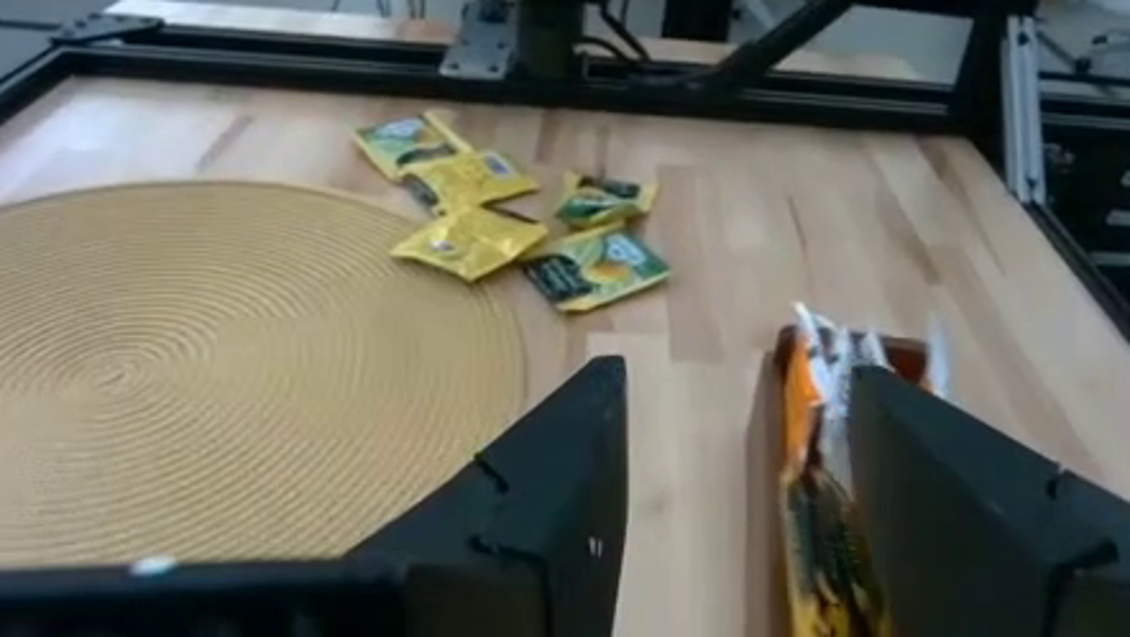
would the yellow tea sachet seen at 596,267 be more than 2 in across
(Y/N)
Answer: Y
